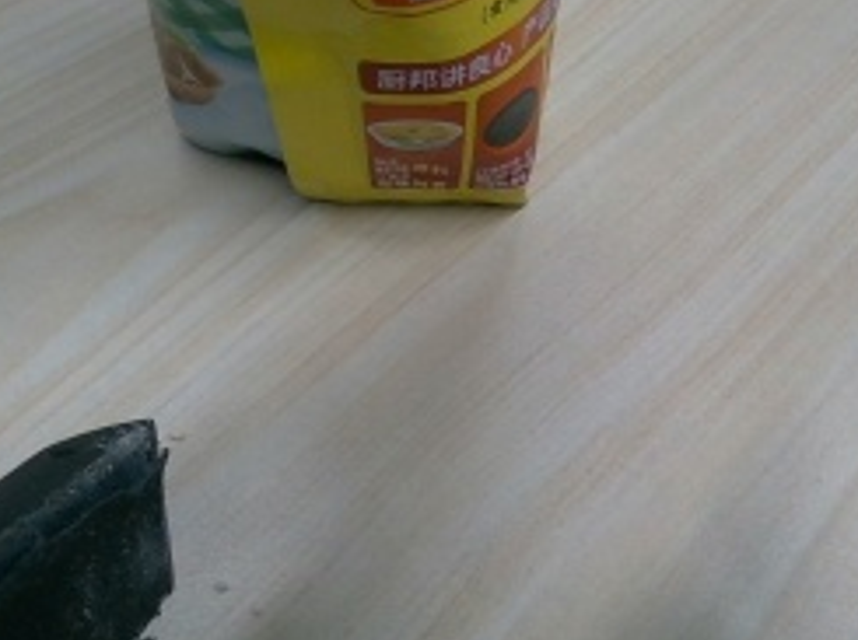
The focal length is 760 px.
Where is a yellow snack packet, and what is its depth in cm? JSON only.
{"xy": [400, 64], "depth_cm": 11.0}
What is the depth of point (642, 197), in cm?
16.3
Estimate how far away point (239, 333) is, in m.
0.141
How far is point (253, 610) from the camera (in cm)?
11.7
